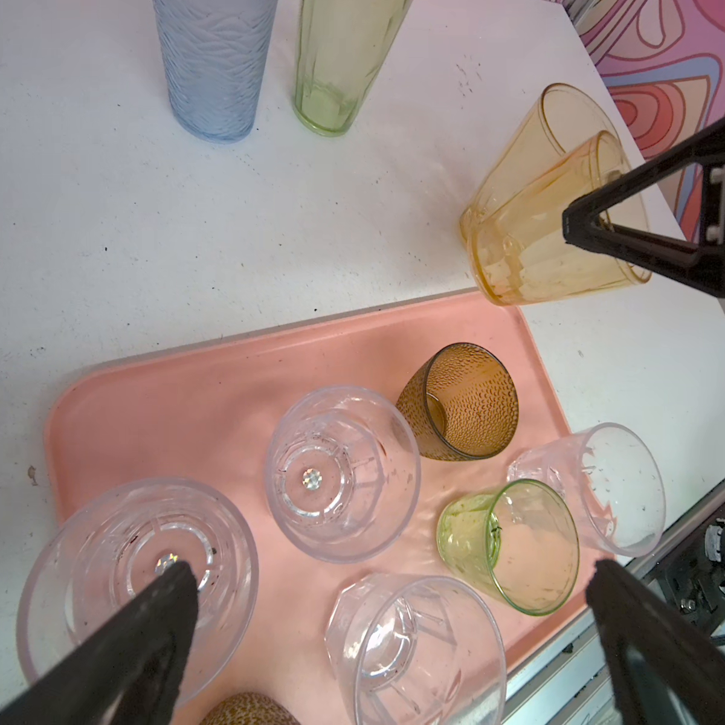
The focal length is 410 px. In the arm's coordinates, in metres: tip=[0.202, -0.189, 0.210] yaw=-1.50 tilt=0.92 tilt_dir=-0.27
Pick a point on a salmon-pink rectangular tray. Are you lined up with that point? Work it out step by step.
Salmon-pink rectangular tray: at (182, 414)
Going straight down, the gripper lands at: (264, 555)
Gap right in the picture ≈ -0.061 m
Gap up in the picture ≈ 0.081 m
Picture right, in the arm's axes = (cos(yaw), sin(yaw)) = (cos(-1.50), sin(-1.50)) = (0.071, -0.997)
Picture up, in the arm's axes = (-sin(yaw), cos(yaw)) = (0.997, 0.071)
Move = gap right × picture right + gap up × picture up = -0.061 × (0.071, -0.997) + 0.081 × (0.997, 0.071) = (0.076, 0.067) m
Target = tip + move = (0.202, -0.189) + (0.076, 0.067) = (0.278, -0.122) m
Distance to move = √(0.076² + 0.067²) = 0.101 m
Lined up (within 0.02 m)? 0.101 ≥ 0.02, so no
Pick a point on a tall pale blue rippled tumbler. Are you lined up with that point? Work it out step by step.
Tall pale blue rippled tumbler: at (214, 34)
Going straight down, the gripper lands at: (264, 555)
Gap right in the picture ≈ -0.076 m
Gap up in the picture ≈ 0.286 m
Picture right, in the arm's axes = (cos(yaw), sin(yaw)) = (cos(-1.50), sin(-1.50)) = (0.071, -0.997)
Picture up, in the arm's axes = (-sin(yaw), cos(yaw)) = (0.997, 0.071)
Move = gap right × picture right + gap up × picture up = -0.076 × (0.071, -0.997) + 0.286 × (0.997, 0.071) = (0.280, 0.096) m
Target = tip + move = (0.202, -0.189) + (0.280, 0.096) = (0.482, -0.093) m
Distance to move = √(0.280² + 0.096²) = 0.296 m
Lined up (within 0.02 m)? 0.296 ≥ 0.02, so no
